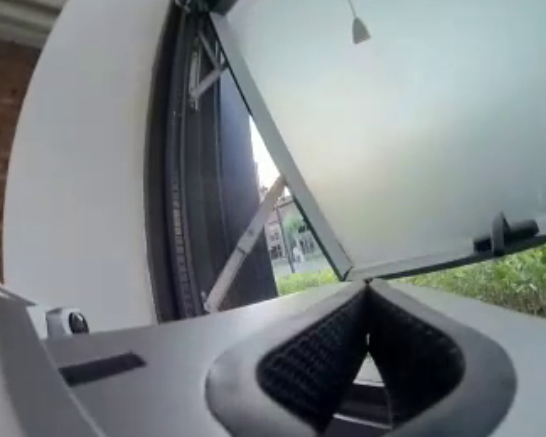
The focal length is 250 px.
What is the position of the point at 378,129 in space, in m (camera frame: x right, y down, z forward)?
(0.189, -0.163, 0.423)

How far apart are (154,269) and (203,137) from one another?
0.256 meters

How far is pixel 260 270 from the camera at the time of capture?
0.571 meters

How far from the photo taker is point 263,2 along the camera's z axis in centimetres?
48.0

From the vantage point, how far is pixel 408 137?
0.388 m

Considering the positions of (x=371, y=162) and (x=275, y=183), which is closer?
(x=371, y=162)

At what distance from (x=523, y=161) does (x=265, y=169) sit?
534mm

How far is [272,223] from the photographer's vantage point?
0.596 metres

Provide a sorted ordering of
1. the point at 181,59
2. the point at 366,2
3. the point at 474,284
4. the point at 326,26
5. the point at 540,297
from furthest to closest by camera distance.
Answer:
the point at 474,284 → the point at 540,297 → the point at 181,59 → the point at 326,26 → the point at 366,2

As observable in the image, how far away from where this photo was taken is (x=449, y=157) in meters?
0.350

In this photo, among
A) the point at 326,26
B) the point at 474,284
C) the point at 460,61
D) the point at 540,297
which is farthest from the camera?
the point at 474,284

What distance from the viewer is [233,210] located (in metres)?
0.539

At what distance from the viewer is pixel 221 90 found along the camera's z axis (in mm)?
570

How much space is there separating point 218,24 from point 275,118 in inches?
11.23

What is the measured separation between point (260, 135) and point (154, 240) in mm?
307

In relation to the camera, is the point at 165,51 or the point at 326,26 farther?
the point at 165,51

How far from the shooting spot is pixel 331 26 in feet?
1.302

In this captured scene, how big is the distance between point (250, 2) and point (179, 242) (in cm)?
55.1

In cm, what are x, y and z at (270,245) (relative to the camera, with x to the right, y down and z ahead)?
(-0.6, 6.0, 59.9)

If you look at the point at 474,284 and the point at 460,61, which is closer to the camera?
the point at 460,61

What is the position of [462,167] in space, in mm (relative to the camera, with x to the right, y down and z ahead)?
(311, -74, 340)

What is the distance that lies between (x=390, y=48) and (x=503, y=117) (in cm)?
23.0

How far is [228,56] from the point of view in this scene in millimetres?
558
